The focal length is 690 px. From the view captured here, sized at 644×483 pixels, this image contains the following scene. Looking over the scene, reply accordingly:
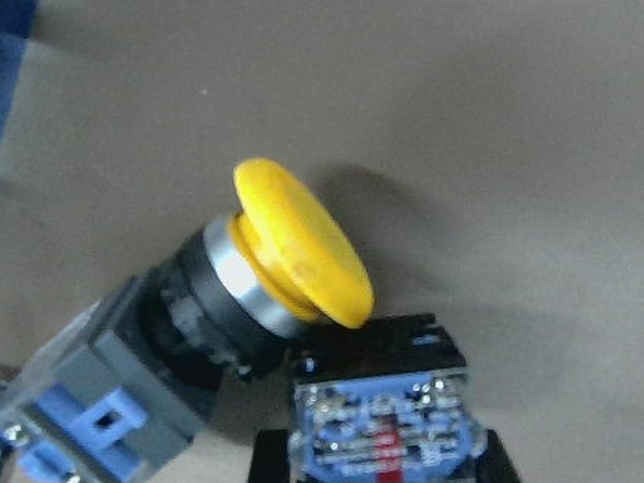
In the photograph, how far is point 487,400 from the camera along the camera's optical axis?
179 millimetres

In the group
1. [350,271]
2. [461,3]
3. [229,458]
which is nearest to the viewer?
[350,271]

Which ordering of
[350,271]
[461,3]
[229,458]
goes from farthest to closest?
[229,458] → [461,3] → [350,271]

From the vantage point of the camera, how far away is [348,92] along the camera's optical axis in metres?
0.156

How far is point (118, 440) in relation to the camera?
0.448 ft

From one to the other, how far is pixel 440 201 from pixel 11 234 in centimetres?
9.9

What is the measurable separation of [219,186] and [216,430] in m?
0.062

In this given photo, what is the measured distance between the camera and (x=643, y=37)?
0.521 feet

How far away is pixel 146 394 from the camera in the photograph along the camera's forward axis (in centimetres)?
13.3

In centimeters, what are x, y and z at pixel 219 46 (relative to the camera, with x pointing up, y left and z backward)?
(4.3, 2.3, -15.1)

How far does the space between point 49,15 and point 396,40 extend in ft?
0.248

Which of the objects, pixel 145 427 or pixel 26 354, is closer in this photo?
pixel 145 427

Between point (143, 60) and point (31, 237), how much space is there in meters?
0.047

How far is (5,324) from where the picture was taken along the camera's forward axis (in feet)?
0.529

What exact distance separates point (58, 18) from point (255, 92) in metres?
0.044

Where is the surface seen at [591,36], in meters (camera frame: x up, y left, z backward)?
(0.048, -0.063, -0.158)

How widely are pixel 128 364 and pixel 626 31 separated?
132mm

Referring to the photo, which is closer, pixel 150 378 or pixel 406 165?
pixel 150 378

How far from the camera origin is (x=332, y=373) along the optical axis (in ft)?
0.469

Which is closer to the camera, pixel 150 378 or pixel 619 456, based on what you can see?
pixel 150 378

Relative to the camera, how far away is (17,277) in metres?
0.159

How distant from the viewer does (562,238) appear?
0.170m

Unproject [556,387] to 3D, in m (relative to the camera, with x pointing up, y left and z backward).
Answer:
(-0.038, -0.061, -0.180)
